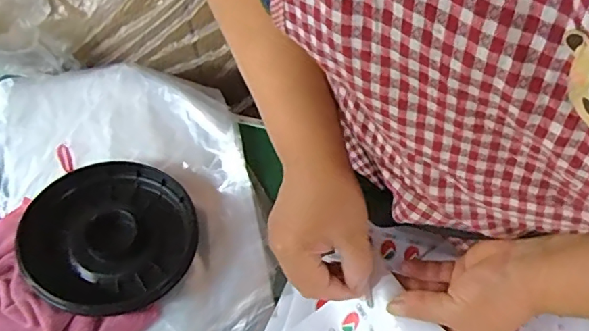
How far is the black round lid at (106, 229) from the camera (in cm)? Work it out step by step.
Opposite edges: (14, 240), (199, 238)
Real size ≈ 16.0 cm
Size in pixels = sqrt((199 - 14)^2 + (240 - 238)^2) = 185 px
Focal length ≈ 510 px
Distance = focal length * real size / size in pixels = 510 * 16.0 / 185 = 44.1 cm
